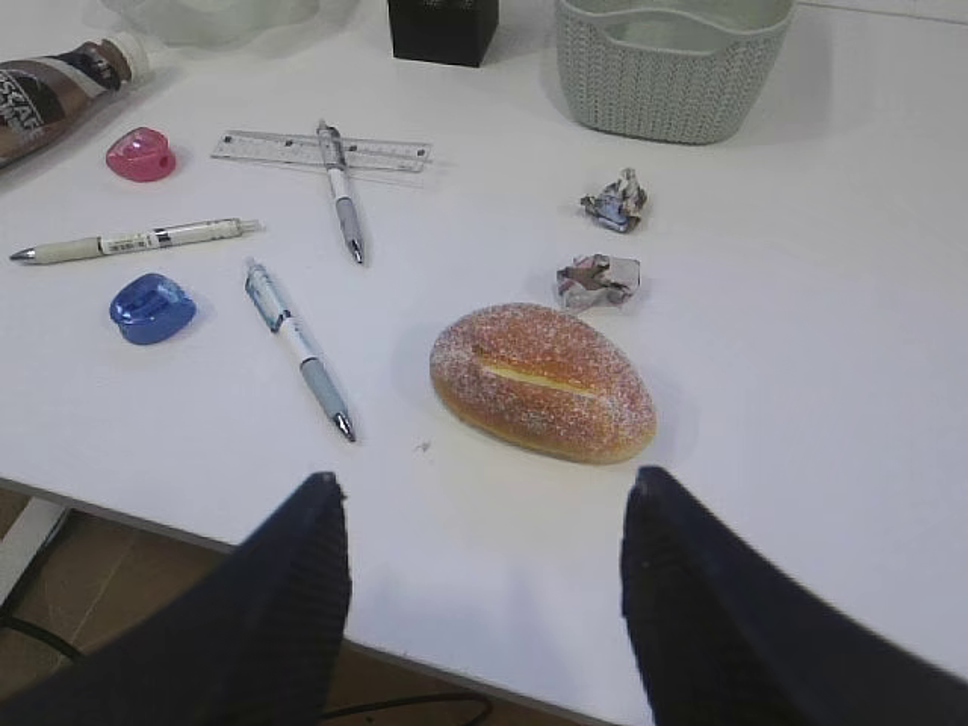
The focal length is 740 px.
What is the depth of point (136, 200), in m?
0.50
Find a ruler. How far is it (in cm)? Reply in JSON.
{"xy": [294, 150], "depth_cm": 52.7}
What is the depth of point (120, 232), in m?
0.48
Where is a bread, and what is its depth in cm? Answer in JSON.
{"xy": [530, 374], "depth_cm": 33.8}
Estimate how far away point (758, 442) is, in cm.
37.2
